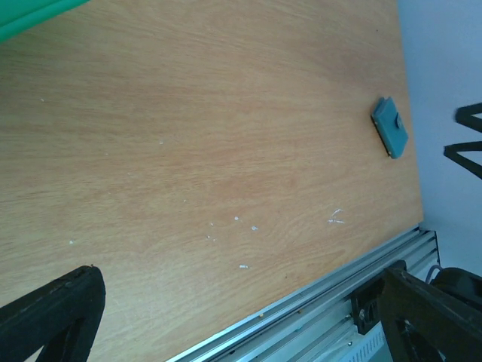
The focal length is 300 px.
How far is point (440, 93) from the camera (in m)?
0.675
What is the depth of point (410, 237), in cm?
67.5
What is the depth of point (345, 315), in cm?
45.5
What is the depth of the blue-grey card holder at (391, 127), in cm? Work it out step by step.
Actual size: about 11.9 cm
Opposite edges: (378, 100), (402, 154)
Size in pixels = sqrt((402 - 378)^2 + (154 - 100)^2) = 59 px
Depth = focal length * actual size / size in pixels = 300 * 11.9 / 59 = 60.5 cm
